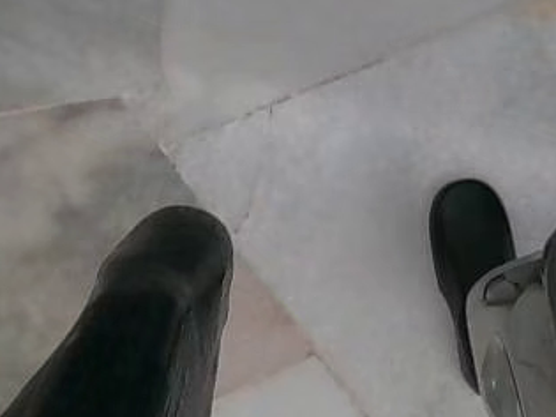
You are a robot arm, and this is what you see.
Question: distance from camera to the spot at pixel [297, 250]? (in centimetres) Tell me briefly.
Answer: The depth is 64.1 cm.

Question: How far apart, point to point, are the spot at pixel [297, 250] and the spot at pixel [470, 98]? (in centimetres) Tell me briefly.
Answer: About 20.1 cm, straight-line.

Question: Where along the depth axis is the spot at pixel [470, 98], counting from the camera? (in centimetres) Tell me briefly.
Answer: Approximately 60.9 cm.

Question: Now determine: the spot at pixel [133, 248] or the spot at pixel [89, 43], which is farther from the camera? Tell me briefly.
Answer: The farther one is the spot at pixel [89, 43].

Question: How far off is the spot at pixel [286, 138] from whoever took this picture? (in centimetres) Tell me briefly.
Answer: Roughly 63.6 cm.

